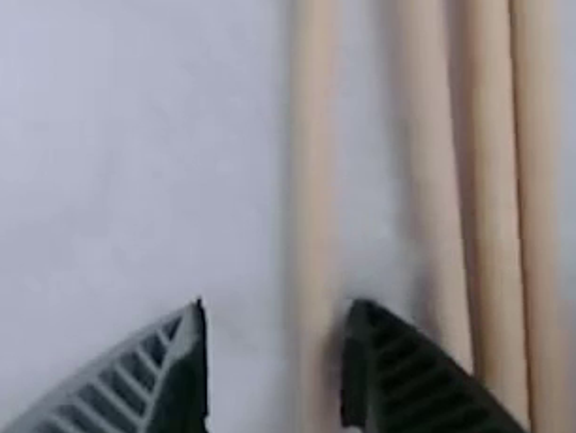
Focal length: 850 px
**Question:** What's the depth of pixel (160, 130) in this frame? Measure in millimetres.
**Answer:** 130 millimetres

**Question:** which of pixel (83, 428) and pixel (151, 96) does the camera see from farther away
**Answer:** pixel (151, 96)

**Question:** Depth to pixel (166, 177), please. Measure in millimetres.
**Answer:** 132 millimetres

